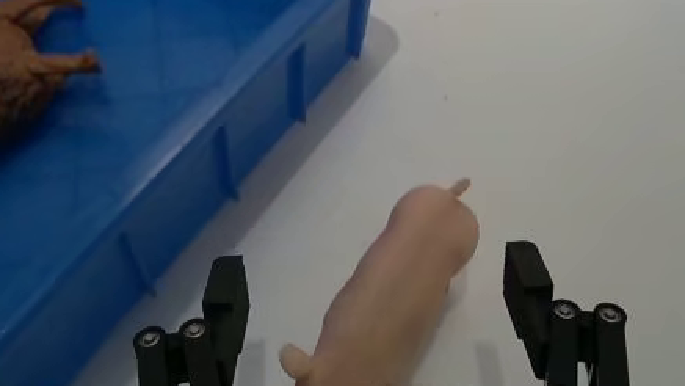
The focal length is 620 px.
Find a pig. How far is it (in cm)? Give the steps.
Pixel: (398, 287)
Edges: (353, 272), (432, 335)
Apparent span = sqrt((432 - 353)^2 + (335 - 272)^2) = 101 px
Real span ≈ 3.1 cm
Distance from the camera = focal length * real span / apparent span = 620 * 3.1 / 101 = 19.0 cm
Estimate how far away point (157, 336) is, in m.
0.144
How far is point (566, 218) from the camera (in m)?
0.257
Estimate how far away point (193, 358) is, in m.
0.140
